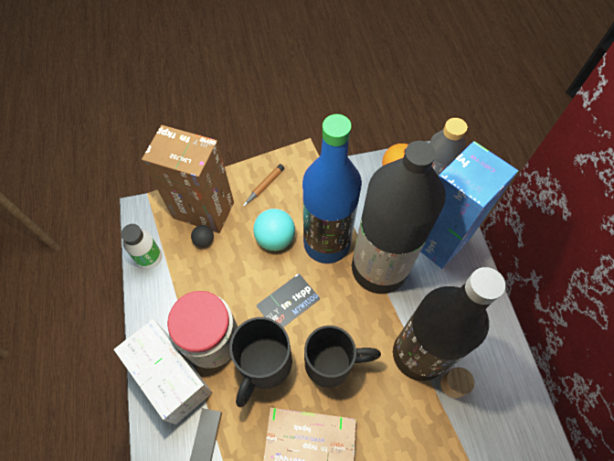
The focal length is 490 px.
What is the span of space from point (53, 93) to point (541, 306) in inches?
75.83

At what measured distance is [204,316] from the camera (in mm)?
636

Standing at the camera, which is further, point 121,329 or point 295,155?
point 121,329

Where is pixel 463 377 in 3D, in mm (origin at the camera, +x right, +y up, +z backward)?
(209, -197, -675)

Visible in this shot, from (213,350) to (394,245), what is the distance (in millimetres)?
270

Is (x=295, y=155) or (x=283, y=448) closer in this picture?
(x=283, y=448)

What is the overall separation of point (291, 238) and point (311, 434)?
28.1 centimetres

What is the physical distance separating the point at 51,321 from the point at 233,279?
107.1 centimetres

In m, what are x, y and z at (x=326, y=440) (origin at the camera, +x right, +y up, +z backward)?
(0.026, -0.280, -0.656)

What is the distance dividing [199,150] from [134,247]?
0.181 meters

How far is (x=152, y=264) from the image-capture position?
770mm

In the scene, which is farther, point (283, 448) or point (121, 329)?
point (121, 329)

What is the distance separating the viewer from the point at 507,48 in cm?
204.2

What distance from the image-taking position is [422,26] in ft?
6.896

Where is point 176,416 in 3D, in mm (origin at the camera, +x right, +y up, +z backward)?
(-176, -251, -649)

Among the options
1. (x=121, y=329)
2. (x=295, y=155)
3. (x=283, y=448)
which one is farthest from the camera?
(x=121, y=329)

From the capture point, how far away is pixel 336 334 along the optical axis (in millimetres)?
676

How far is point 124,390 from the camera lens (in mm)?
1447

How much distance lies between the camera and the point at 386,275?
0.692 m

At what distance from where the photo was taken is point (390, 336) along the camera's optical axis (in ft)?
2.409

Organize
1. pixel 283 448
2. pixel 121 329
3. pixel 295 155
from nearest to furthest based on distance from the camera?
pixel 283 448 → pixel 295 155 → pixel 121 329

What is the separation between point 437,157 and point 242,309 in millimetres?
376

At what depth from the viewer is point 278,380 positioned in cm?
66.7
